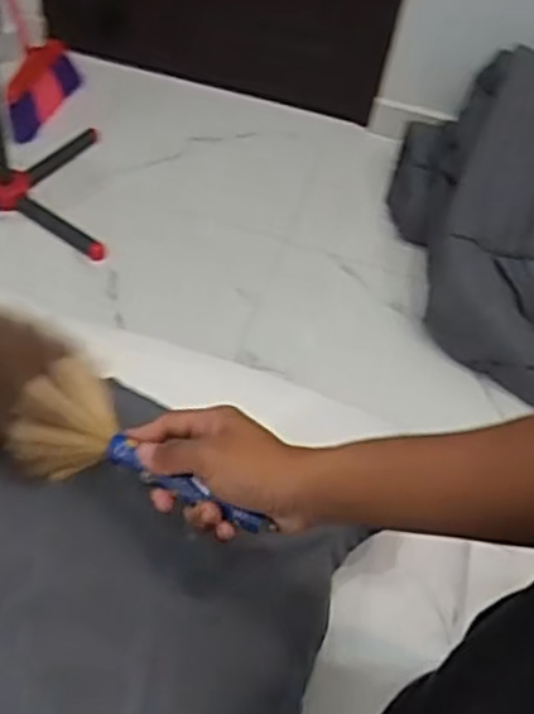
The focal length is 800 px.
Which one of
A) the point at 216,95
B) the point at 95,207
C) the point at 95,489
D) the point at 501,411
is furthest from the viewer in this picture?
the point at 216,95

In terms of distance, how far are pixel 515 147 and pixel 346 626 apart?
1330mm

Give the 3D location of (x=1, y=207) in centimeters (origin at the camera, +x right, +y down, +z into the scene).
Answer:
(-60.0, -33.8, 175.9)

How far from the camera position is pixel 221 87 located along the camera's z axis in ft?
6.96

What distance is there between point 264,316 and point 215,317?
4.60 inches

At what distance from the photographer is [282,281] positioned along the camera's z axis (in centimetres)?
180.5

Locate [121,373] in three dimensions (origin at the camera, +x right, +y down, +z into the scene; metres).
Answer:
(-0.137, 0.014, 0.747)

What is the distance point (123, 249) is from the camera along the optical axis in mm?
1813

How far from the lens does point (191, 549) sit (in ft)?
1.85

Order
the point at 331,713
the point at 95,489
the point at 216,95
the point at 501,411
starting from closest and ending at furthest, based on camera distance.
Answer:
1. the point at 95,489
2. the point at 331,713
3. the point at 501,411
4. the point at 216,95

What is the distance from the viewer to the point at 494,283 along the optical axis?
1626 mm

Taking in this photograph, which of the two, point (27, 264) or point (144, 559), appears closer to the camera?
point (144, 559)

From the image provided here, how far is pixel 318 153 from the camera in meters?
2.00

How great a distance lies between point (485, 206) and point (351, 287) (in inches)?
12.85

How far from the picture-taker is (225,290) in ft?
5.98

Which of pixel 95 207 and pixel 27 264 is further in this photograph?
pixel 95 207

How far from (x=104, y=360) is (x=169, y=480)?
25.2 cm

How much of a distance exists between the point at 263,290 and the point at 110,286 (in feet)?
1.13

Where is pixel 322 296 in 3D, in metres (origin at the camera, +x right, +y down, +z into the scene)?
(0.119, -0.136, 1.774)

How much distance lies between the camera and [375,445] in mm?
490

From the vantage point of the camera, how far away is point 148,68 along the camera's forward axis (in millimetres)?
2159

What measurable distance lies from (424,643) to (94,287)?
3.892 feet

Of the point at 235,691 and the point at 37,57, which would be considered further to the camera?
the point at 37,57
